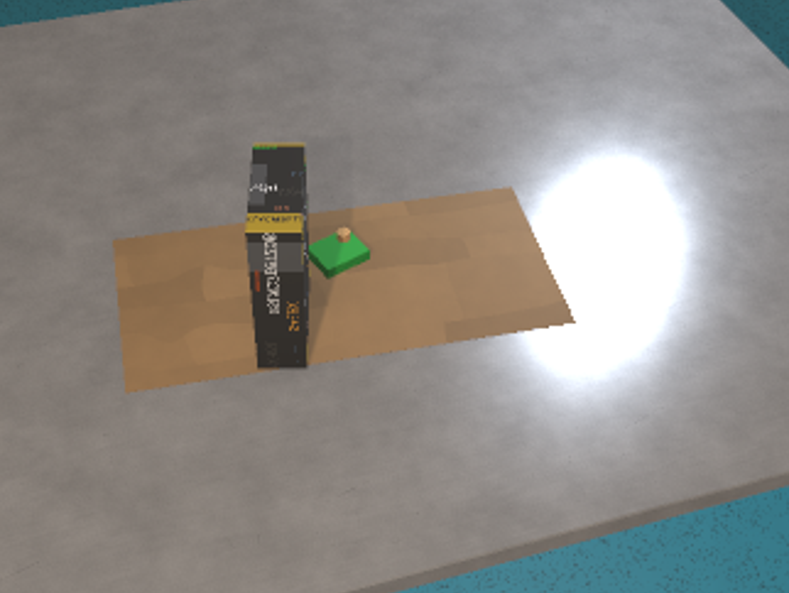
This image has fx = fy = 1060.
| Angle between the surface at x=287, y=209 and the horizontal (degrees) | 1 degree |
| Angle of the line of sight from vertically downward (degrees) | 44 degrees |
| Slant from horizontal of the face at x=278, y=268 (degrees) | 90 degrees |
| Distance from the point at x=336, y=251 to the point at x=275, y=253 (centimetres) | 24 cm |
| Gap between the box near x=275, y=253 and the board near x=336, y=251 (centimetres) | 2 cm |
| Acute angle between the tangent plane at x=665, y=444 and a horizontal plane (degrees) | 0 degrees |
